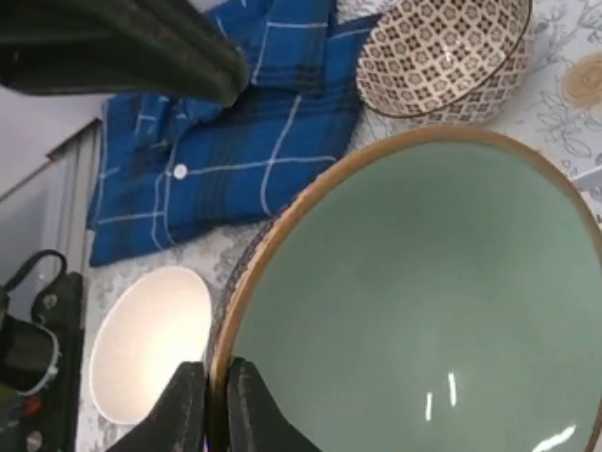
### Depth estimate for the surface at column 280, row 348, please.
around 157 millimeters

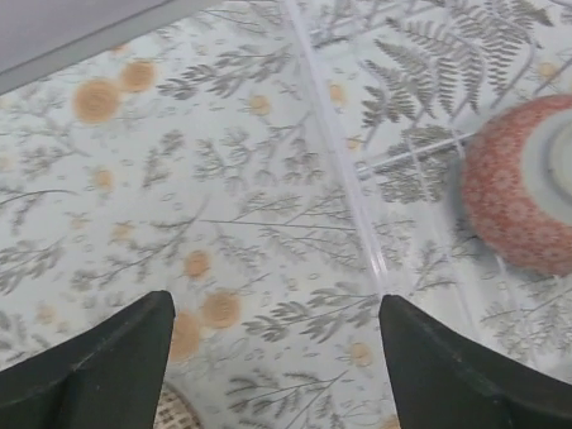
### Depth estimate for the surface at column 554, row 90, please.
around 364 millimeters

